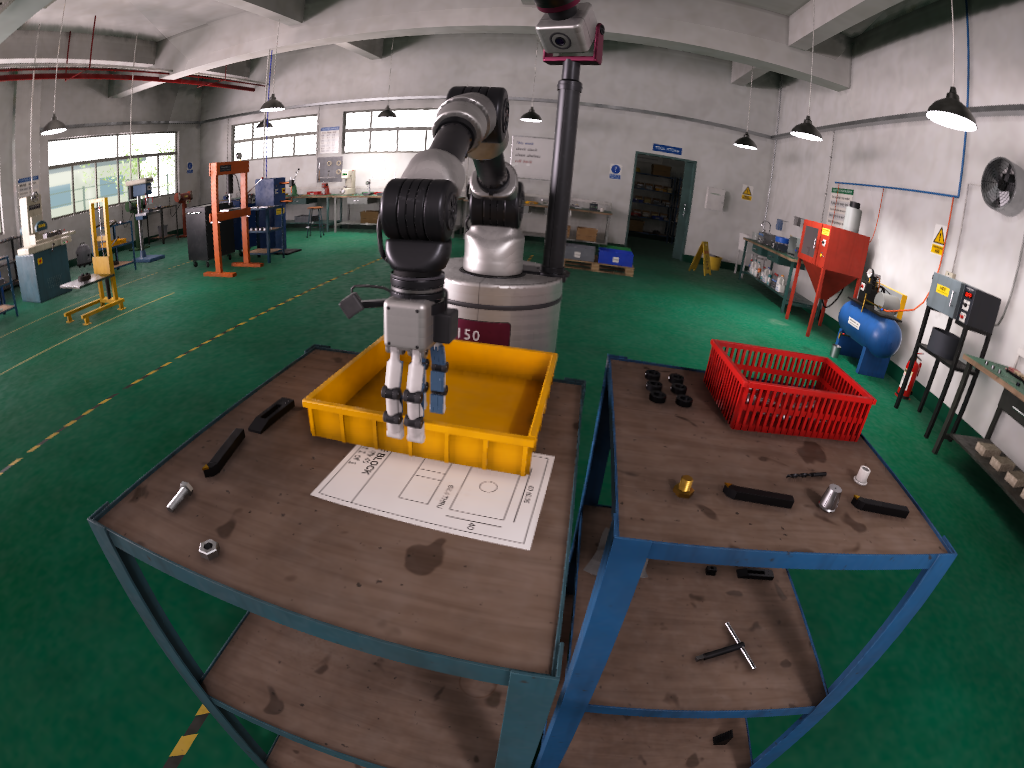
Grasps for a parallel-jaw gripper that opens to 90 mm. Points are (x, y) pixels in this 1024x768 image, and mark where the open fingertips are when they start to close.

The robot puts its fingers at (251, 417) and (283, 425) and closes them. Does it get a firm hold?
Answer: Yes

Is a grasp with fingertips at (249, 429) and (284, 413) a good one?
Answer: No

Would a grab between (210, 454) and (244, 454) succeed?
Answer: Yes

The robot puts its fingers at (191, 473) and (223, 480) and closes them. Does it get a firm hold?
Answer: No

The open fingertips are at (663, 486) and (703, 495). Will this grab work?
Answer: Yes

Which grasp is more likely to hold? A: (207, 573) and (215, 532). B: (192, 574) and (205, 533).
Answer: A

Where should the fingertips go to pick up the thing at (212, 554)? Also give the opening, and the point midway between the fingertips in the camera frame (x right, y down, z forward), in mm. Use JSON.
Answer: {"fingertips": [[193, 558], [229, 545]], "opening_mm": 48, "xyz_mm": [-352, 197, 462]}

